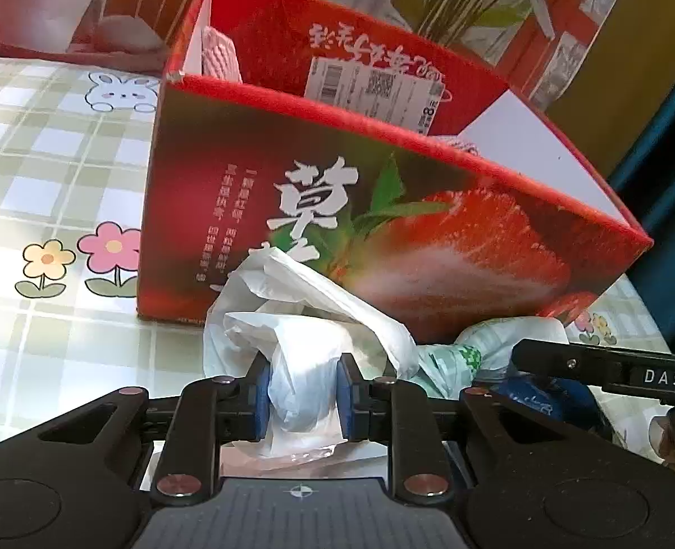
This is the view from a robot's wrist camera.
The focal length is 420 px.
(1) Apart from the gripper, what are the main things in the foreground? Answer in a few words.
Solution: Open red box, crumpled plastic bags
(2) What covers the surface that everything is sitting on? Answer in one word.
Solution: Tablecloth
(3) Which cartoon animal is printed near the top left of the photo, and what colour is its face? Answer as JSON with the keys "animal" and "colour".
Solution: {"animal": "rabbit", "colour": "white"}
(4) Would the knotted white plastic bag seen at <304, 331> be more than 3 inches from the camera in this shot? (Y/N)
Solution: Y.
